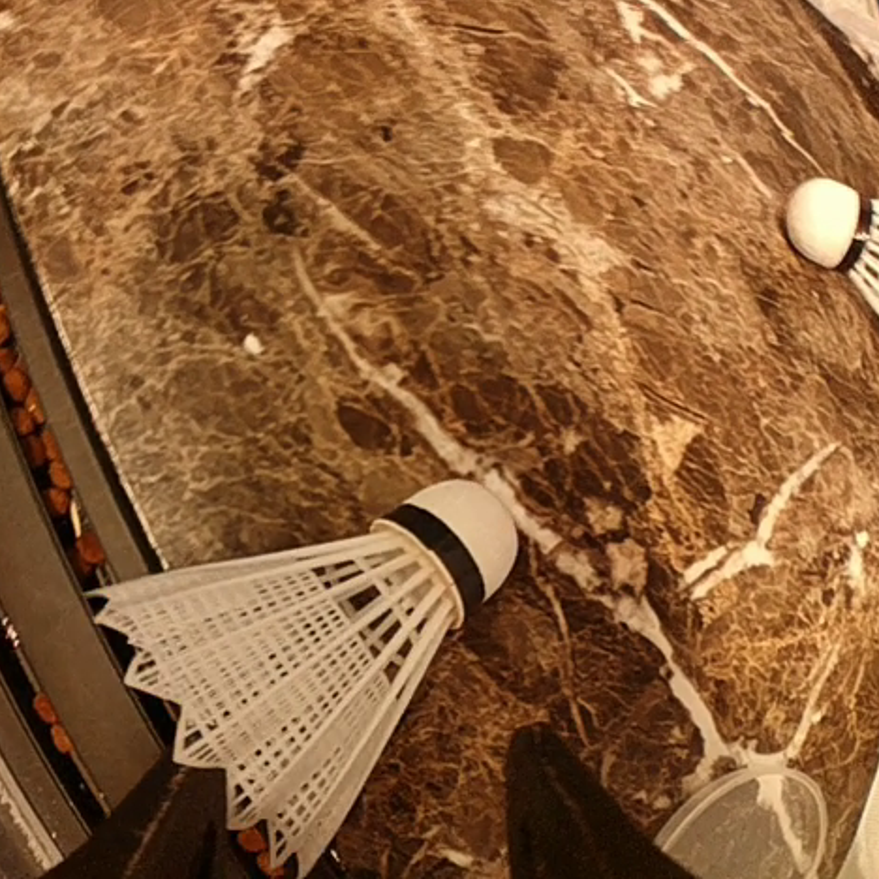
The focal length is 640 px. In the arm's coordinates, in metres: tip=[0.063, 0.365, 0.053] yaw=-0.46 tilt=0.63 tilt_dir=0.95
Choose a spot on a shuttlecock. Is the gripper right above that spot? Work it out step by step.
Shuttlecock: at (292, 654)
Going straight down, the gripper lands at: (362, 743)
Gap right in the picture ≈ -0.012 m
Gap up in the picture ≈ 0.017 m
Picture right, in the arm's axes = (cos(yaw), sin(yaw)) = (cos(-0.46), sin(-0.46)) = (0.896, -0.444)
Picture up, in the arm's axes = (-sin(yaw), cos(yaw)) = (0.444, 0.896)
Move = gap right × picture right + gap up × picture up = -0.012 × (0.896, -0.444) + 0.017 × (0.444, 0.896) = (-0.003, 0.021) m
New position = tip + move = (0.063, 0.365) + (-0.003, 0.021) = (0.060, 0.386) m
Length of the move = √((-0.003)² + 0.021²) = 0.021 m
Lined up (within 0.02 m)? 0.021 ≥ 0.02, so no
